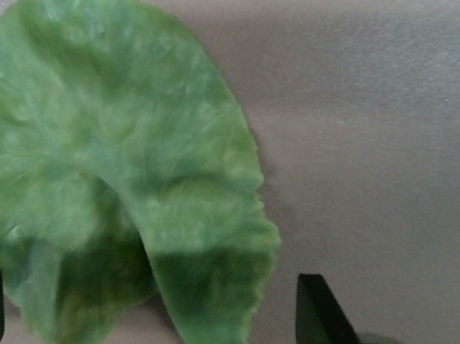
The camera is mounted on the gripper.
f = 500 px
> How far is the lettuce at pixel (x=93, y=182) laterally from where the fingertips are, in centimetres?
1.8 to the left
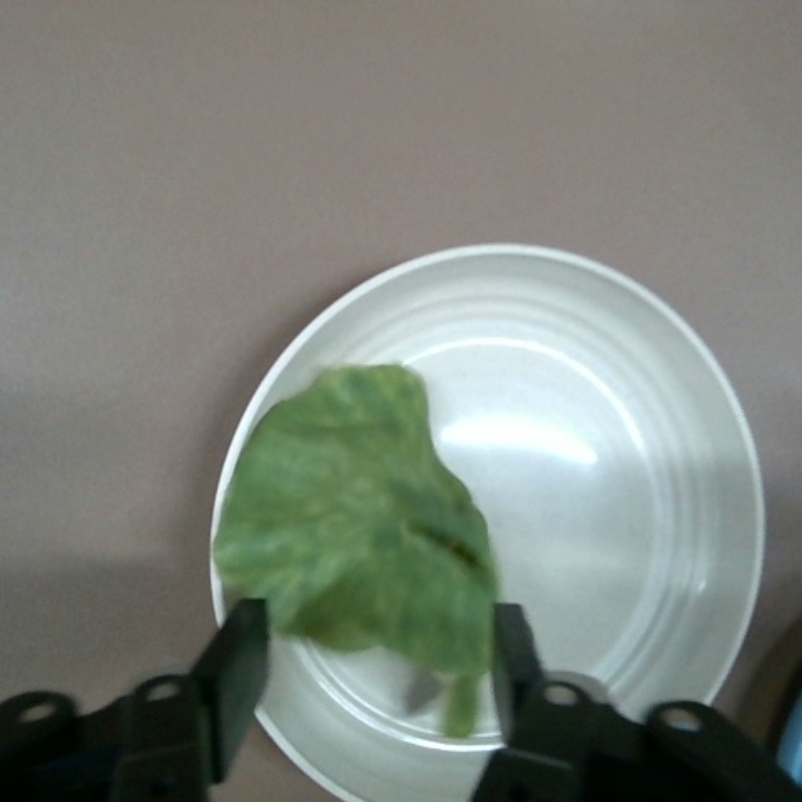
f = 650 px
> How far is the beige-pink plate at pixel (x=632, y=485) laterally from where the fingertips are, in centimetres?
9.1 to the right
